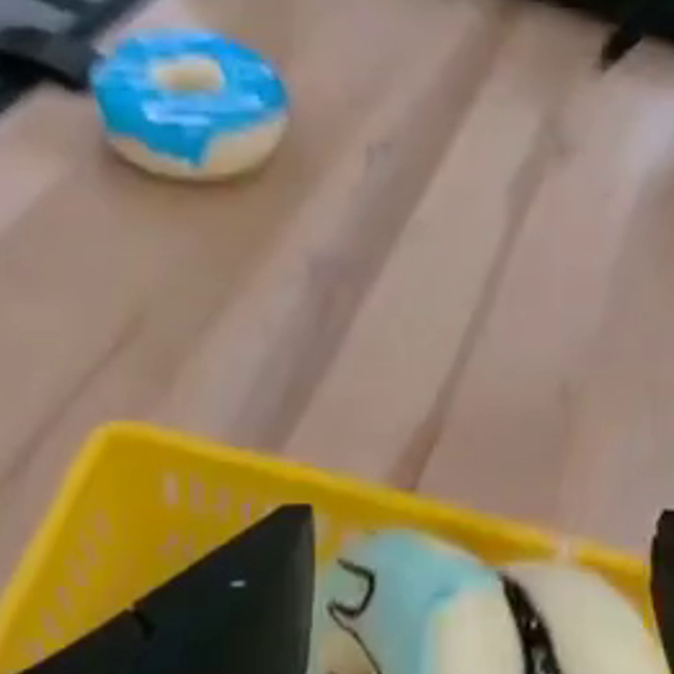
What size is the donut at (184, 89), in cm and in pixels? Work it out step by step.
Physical size ≈ 7.8 cm
Opposite edges: (99, 104), (287, 104)
Size in the image = 287 − 99 = 188 px
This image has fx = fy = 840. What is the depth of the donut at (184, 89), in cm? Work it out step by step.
Depth = focal length × physical size ÷ size in the image = 840 × 7.8 ÷ 188 = 34.9 cm
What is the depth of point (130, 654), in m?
0.07
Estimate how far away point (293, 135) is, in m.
0.40
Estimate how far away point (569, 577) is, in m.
0.19
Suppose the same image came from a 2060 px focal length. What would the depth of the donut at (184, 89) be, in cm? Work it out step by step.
Depth = focal length × physical size ÷ size in the image = 2060 × 7.8 ÷ 188 = 85.5 cm
